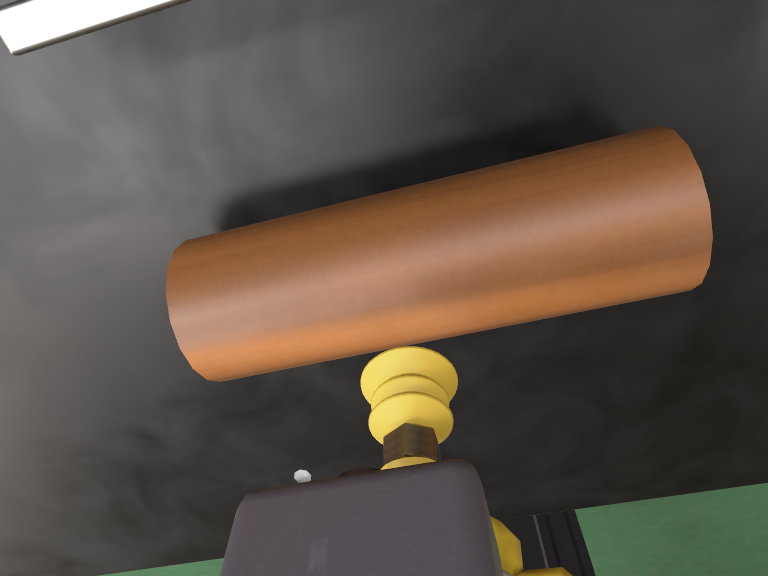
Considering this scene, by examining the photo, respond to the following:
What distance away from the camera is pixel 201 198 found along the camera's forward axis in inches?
8.05

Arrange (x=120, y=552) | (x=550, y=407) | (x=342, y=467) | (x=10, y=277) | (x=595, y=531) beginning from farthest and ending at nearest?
(x=595, y=531), (x=120, y=552), (x=342, y=467), (x=550, y=407), (x=10, y=277)

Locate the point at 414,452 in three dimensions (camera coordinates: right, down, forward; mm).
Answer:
(6, 34, 108)

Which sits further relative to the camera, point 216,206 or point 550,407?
point 550,407

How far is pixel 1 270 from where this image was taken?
0.737 ft

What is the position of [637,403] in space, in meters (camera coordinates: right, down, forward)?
(0.132, 0.060, 0.269)

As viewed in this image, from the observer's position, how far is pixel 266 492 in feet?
0.218

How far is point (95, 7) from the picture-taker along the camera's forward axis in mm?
138

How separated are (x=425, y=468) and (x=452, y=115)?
14.9 centimetres

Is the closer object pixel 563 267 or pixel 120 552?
pixel 563 267

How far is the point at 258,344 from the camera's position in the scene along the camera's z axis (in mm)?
174

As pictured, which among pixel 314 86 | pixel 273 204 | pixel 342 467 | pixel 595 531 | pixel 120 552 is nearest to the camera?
pixel 314 86

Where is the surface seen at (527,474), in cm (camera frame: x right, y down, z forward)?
(8.4, 10.9, 30.4)

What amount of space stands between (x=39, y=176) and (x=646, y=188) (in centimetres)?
21.5

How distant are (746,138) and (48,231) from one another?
27.4 centimetres

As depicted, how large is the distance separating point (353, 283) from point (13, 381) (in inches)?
8.27

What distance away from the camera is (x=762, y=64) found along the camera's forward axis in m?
0.175

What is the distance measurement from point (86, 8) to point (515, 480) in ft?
0.978

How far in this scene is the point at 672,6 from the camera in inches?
6.51

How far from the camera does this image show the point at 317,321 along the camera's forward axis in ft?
0.553

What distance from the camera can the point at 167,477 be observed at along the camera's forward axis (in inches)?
12.12

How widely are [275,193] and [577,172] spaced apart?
11.1 cm
